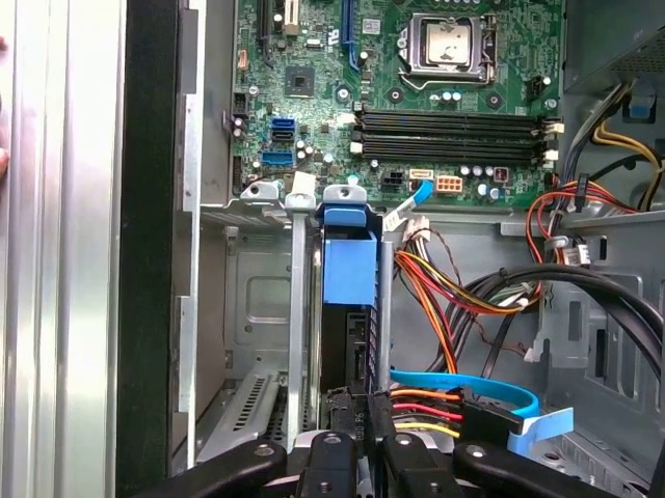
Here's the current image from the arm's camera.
Is pixel (397, 251) more in the foreground than the disk at (348, 272)? nope
distance from camera to pixel (362, 109)? 0.303 m
Checking: how far is pixel (553, 454) from my camera right now? 0.238 m
Give me the depth of pixel (641, 216). 0.224 m
Compare the depth of pixel (395, 435) and pixel (78, 143); which is closer to the camera? pixel (395, 435)
Quick check: how far is pixel (362, 109) from the disk at (348, 272)? 0.176 m
